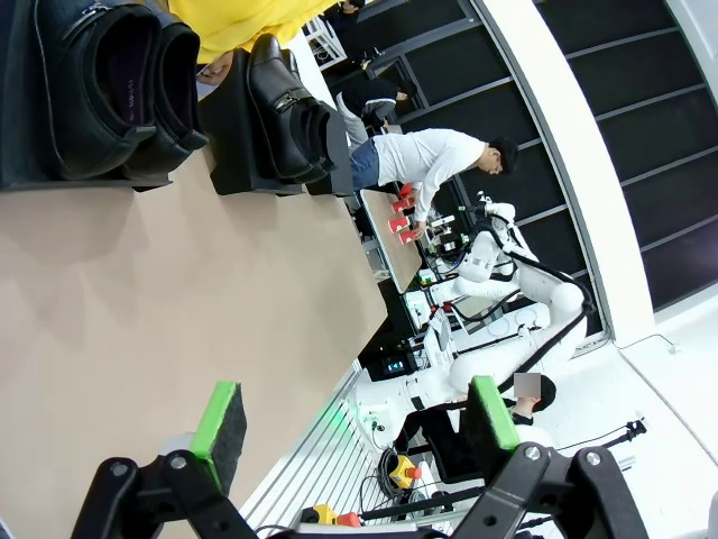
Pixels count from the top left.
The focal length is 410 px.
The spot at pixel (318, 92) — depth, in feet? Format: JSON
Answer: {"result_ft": 4.9}
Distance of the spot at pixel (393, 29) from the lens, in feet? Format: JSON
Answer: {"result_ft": 13.9}
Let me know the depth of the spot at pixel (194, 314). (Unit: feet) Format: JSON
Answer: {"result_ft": 1.5}
